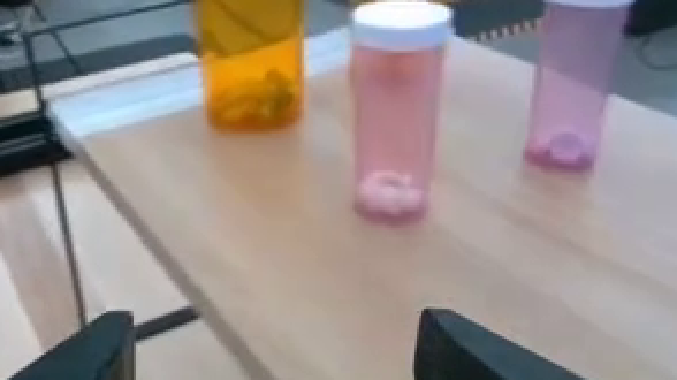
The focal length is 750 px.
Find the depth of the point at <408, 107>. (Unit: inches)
8.6
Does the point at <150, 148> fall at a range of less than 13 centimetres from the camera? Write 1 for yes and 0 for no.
0
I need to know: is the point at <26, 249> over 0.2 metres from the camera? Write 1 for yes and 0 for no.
1
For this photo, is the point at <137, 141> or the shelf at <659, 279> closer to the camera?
shelf at <659, 279>
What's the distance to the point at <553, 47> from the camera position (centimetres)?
24.9
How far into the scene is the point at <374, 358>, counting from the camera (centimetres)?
18.2
